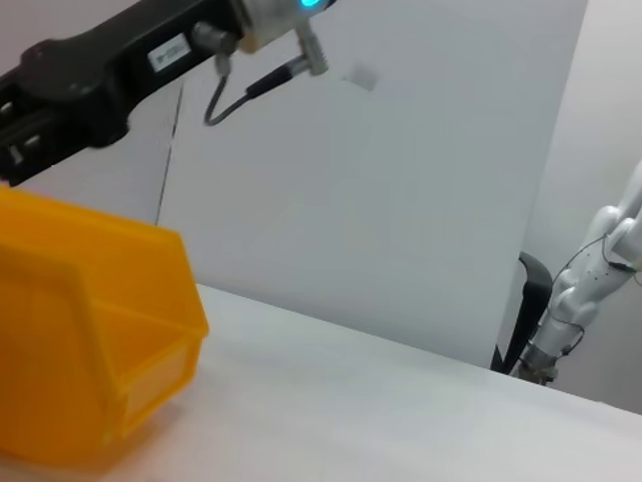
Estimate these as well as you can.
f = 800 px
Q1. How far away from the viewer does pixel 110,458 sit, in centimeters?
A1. 47.1

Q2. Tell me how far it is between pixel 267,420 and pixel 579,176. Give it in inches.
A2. 84.5

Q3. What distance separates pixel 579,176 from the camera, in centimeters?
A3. 252.3

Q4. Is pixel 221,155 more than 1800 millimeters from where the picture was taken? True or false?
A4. False

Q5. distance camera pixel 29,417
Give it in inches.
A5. 17.2

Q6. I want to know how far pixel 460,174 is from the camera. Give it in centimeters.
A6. 86.4

